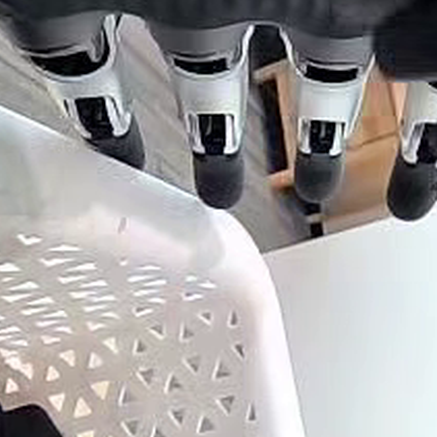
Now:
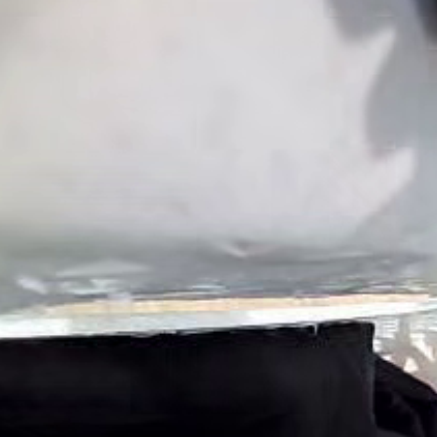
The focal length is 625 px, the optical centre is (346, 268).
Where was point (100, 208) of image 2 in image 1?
out of view
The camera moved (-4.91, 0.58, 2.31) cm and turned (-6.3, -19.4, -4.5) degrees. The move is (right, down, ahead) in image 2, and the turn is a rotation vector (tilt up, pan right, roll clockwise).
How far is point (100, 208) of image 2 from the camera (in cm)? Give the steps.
Same point in image 1: out of view, so can't triangulate
Estimated depth ≈ 6.1 cm
